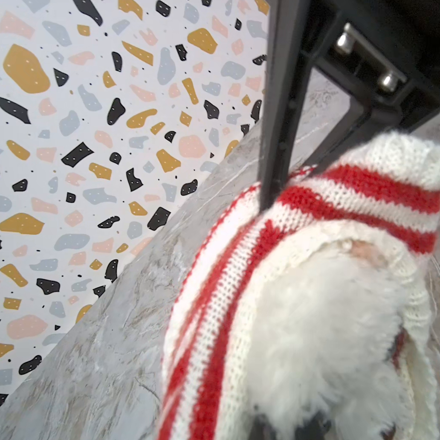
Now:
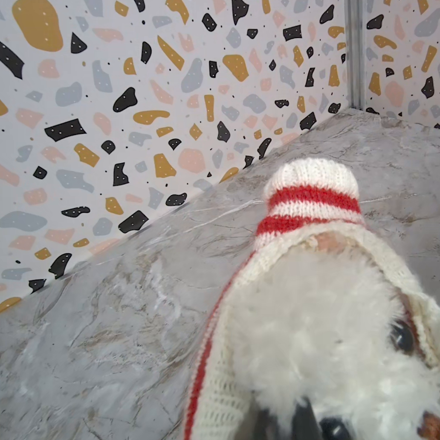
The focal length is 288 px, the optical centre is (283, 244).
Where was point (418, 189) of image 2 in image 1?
hidden
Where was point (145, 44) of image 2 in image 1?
[114, 53]
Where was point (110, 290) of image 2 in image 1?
[146, 278]
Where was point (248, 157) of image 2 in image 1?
[244, 126]
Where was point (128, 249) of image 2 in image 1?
[157, 241]
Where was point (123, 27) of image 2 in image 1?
[91, 46]
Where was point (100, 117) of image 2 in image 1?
[100, 134]
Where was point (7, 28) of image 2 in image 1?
[6, 85]
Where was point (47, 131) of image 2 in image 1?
[64, 160]
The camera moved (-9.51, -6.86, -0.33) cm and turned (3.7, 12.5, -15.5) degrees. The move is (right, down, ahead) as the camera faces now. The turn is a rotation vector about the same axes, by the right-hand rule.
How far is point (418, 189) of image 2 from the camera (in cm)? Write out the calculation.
Same point in image 1: hidden, so can't triangulate
Estimated depth ~ 50.3 cm
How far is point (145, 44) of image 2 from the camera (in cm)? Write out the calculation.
Same point in image 1: (114, 53)
Lens distortion: small, but non-square pixels can throw off triangulation
Estimated depth ~ 49.9 cm
